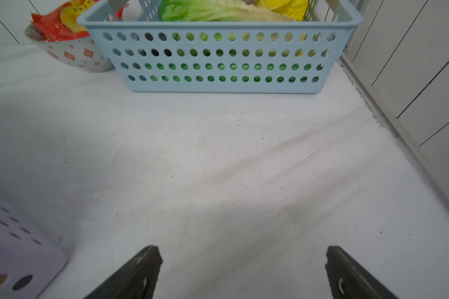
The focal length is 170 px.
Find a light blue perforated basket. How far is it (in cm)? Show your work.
Pixel: (221, 58)
Opposite edges: (96, 47), (344, 47)
Apparent size = 344 - 96 = 248 px
Actual size ≈ 27.5 cm
Distance = focal length * actual size / apparent size = 170 * 27.5 / 248 = 18.9 cm
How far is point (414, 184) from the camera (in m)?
0.17
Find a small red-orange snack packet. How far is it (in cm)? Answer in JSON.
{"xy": [62, 24], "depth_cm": 23.9}
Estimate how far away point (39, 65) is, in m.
0.29
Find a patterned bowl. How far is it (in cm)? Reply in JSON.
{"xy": [75, 54], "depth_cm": 22.7}
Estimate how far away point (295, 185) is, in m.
0.17
